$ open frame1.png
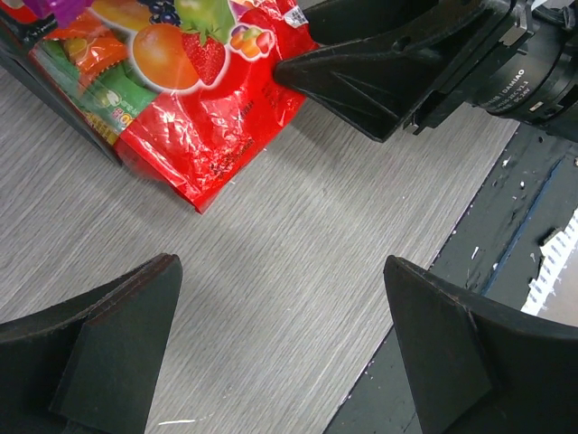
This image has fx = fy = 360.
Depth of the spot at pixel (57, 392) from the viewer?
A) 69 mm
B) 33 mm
A
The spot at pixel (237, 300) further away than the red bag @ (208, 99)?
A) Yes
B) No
A
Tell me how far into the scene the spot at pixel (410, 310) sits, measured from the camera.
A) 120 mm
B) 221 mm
A
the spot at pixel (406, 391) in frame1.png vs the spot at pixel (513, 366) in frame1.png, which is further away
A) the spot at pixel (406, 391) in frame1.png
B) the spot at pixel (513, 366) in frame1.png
A
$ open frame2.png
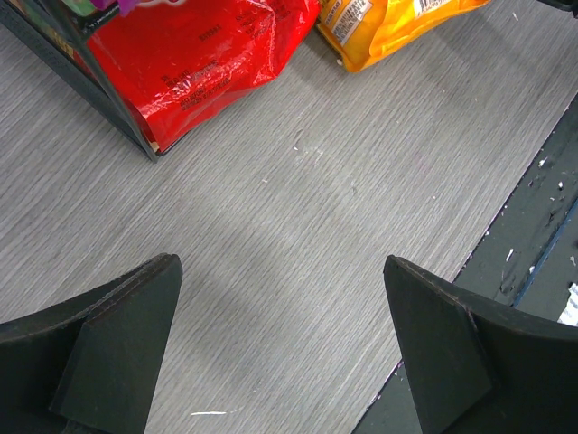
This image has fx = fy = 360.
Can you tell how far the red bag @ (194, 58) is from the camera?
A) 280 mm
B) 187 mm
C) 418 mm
B
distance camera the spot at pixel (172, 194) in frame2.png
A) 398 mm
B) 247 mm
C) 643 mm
B
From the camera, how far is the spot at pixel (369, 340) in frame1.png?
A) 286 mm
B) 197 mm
A
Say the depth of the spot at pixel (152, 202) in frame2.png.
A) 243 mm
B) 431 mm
A
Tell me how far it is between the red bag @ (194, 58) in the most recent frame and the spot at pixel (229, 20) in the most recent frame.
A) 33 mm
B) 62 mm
A
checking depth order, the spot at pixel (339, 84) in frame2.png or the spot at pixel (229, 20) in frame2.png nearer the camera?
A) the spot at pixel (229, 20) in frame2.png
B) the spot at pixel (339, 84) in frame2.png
A
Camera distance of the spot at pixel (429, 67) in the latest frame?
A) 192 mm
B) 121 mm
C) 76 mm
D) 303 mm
D
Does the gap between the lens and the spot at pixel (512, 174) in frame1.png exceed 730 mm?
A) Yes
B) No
B
